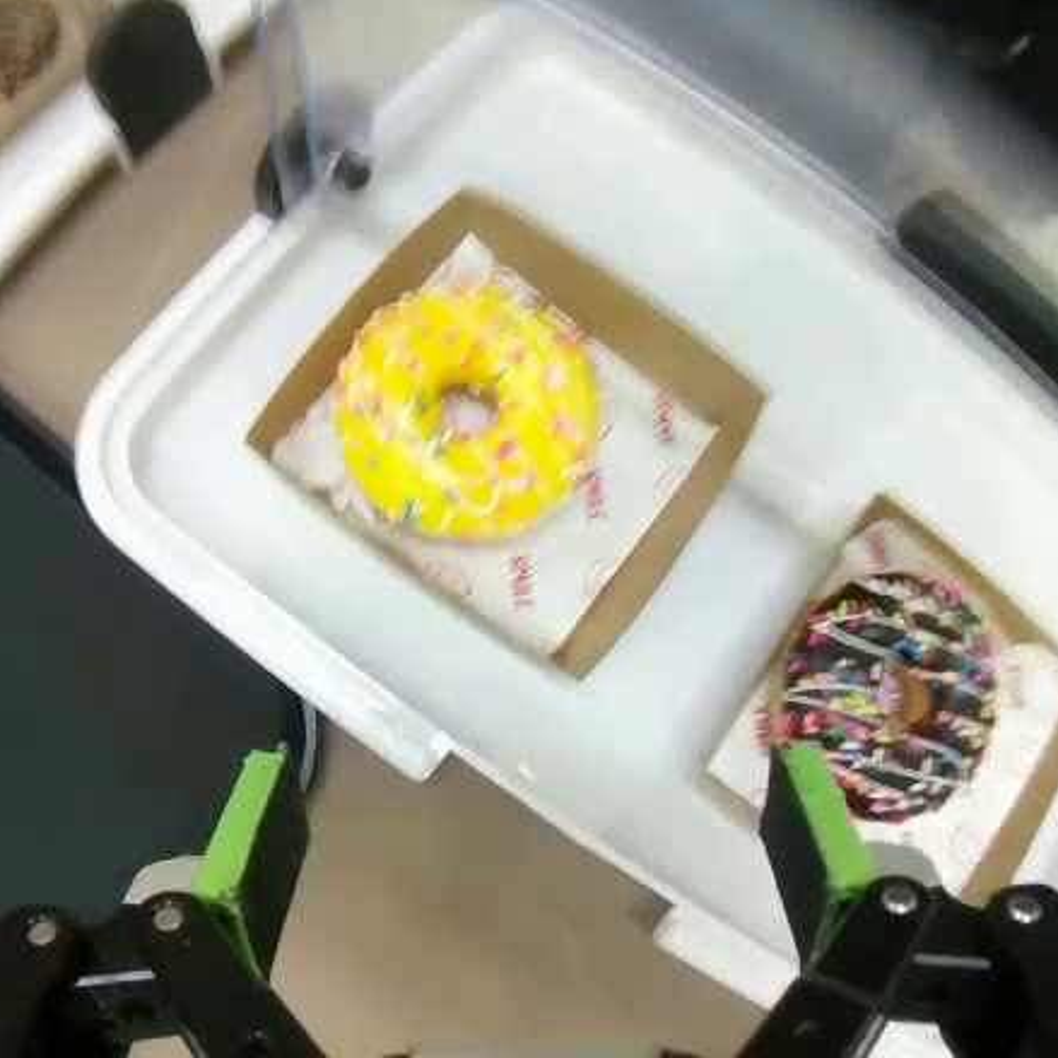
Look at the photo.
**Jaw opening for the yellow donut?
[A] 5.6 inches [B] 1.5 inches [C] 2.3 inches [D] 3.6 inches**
D

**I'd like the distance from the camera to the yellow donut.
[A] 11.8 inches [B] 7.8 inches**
A

